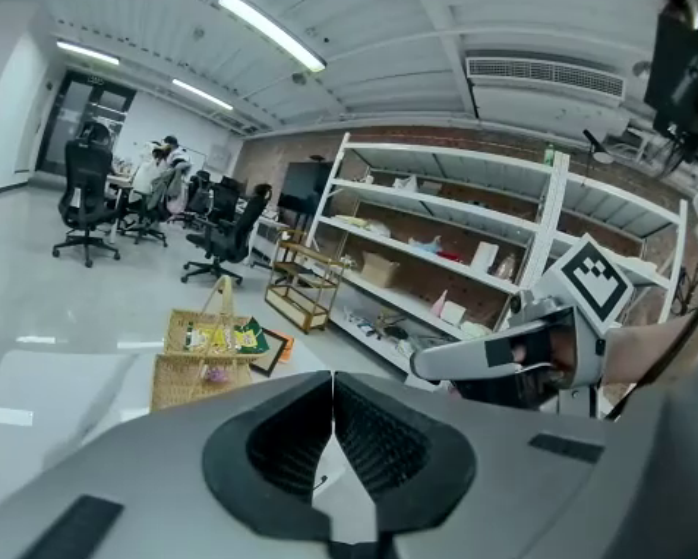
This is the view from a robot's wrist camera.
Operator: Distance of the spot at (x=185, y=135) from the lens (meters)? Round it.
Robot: Maybe 3.81 m.
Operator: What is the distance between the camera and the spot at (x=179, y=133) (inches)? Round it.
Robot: The depth is 145 in.
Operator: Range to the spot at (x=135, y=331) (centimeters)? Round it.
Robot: Around 98 cm.
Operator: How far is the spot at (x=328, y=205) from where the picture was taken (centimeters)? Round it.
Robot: I'd say 234 cm.
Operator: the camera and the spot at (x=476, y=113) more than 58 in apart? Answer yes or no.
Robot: yes
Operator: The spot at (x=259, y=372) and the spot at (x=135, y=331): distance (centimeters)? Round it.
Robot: Around 105 cm, point to point.
